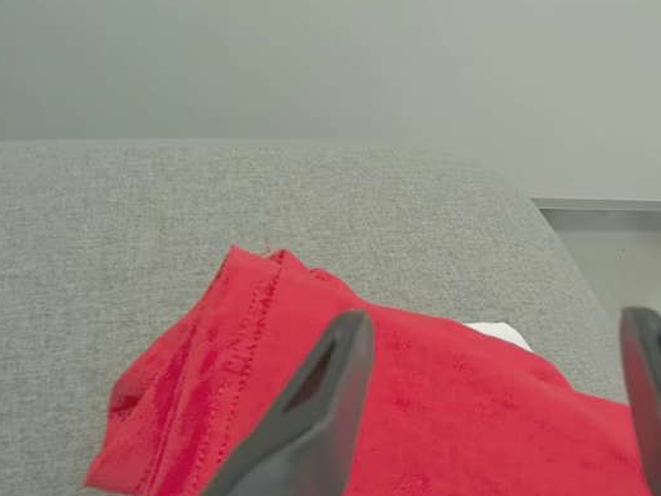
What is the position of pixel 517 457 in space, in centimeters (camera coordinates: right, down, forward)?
(6.4, 7.2, 20.5)

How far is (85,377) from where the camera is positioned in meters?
0.263

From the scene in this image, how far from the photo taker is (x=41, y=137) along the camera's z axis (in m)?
0.721

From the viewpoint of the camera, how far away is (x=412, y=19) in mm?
644

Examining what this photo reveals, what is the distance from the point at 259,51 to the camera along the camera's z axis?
0.664m

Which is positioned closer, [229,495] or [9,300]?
[229,495]

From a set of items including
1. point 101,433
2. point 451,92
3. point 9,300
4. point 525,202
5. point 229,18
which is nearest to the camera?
point 101,433

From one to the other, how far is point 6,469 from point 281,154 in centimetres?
22.4

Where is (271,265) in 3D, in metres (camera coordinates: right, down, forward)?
(-0.018, 0.006, 0.219)

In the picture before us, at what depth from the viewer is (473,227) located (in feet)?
1.219

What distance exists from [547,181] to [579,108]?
0.388 ft

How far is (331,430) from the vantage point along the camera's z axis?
86 millimetres

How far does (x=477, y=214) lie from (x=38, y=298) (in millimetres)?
232

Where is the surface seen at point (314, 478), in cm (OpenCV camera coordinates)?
(-0.2, 3.0, 8.2)

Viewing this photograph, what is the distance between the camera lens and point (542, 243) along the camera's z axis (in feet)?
1.236

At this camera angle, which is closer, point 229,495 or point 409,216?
point 229,495

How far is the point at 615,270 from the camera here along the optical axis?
87.5 centimetres

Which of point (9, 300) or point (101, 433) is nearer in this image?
point (101, 433)

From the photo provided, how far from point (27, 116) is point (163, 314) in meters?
0.499

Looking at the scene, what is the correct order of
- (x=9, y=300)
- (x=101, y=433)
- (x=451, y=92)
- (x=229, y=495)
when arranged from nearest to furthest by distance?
(x=229, y=495)
(x=101, y=433)
(x=9, y=300)
(x=451, y=92)

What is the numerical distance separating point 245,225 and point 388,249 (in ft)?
0.240

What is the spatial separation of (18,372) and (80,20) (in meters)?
0.460

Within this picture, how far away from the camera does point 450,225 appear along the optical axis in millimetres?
366
